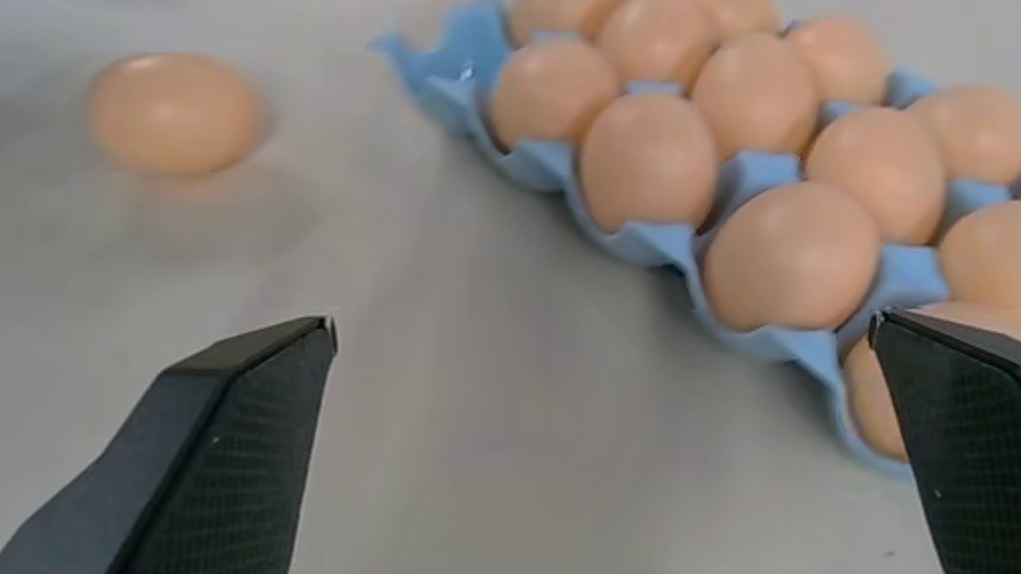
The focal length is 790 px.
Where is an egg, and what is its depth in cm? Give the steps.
Location: (791, 261)
Edge pixels: (704, 258), (879, 254)
Size in pixels = sqrt((879 - 704)^2 + (258 - 254)^2) = 175 px
Actual size ≈ 4.6 cm
Depth = focal length * actual size / size in pixels = 790 * 4.6 / 175 = 20.8 cm
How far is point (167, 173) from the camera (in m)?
0.258
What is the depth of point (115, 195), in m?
0.259
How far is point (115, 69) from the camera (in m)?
0.237
